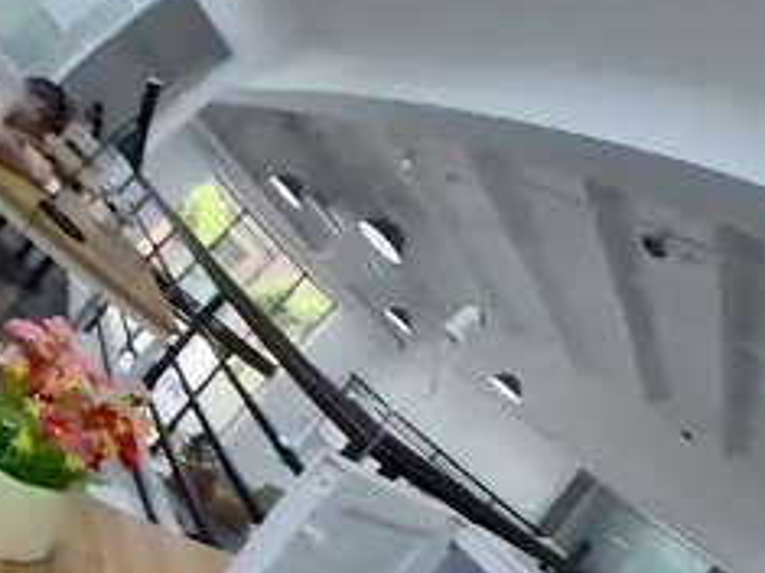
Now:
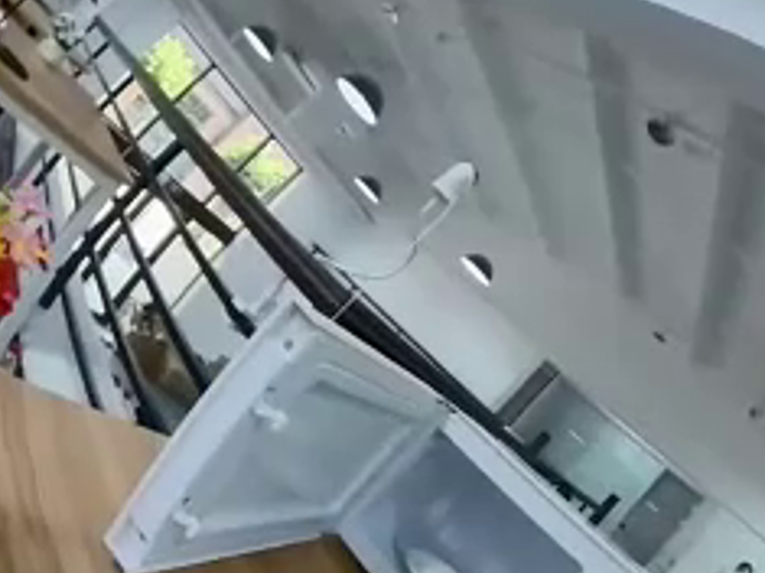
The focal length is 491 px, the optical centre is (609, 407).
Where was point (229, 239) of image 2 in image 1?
[269, 373]
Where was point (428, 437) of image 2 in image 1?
[444, 550]
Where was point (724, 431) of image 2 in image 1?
[764, 520]
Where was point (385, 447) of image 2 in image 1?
[408, 559]
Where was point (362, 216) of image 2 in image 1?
[395, 344]
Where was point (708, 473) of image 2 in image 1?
[753, 565]
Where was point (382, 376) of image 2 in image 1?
[401, 502]
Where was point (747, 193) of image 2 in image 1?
[748, 289]
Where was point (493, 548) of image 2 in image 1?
out of view
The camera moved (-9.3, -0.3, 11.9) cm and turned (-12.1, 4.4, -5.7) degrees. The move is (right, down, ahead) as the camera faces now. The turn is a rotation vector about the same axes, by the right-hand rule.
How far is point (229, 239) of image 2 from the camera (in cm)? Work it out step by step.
Match in image 1: (269, 373)
Lens distortion: too large to triangulate
Estimated depth: about 610.2 cm
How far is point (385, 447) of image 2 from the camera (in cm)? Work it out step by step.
Match in image 1: (408, 559)
Lens distortion: too large to triangulate
Estimated depth: about 59.3 cm
